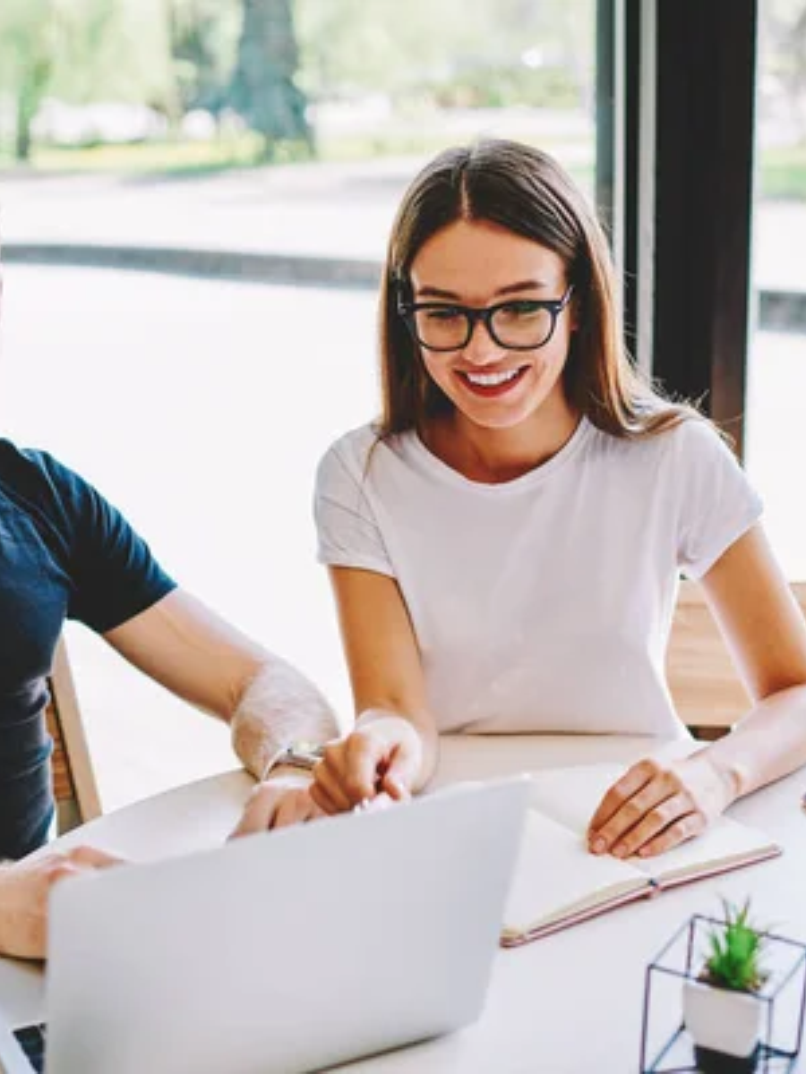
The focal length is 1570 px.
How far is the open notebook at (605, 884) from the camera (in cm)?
136.1
